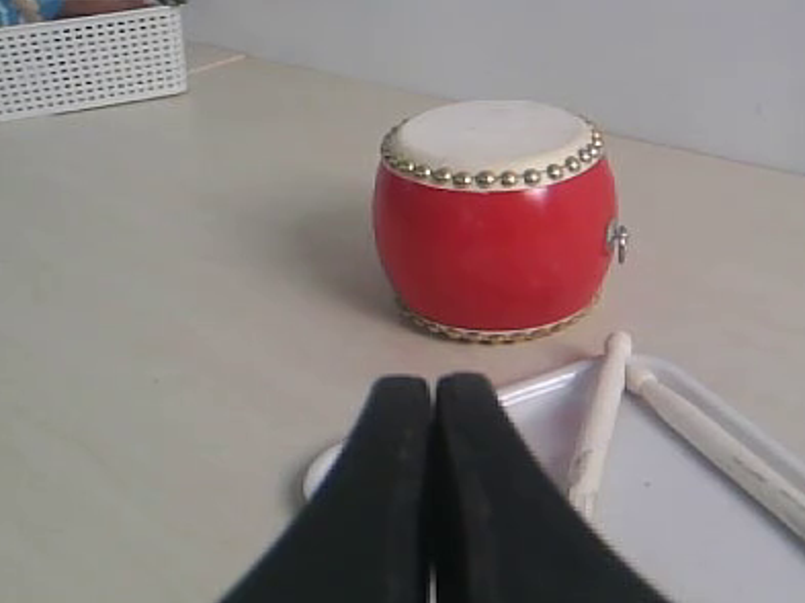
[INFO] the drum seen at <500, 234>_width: 134 millimetres
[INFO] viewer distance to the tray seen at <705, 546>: 402 millimetres
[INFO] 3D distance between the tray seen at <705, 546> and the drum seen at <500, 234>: 178 millimetres
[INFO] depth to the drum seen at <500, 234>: 517 millimetres
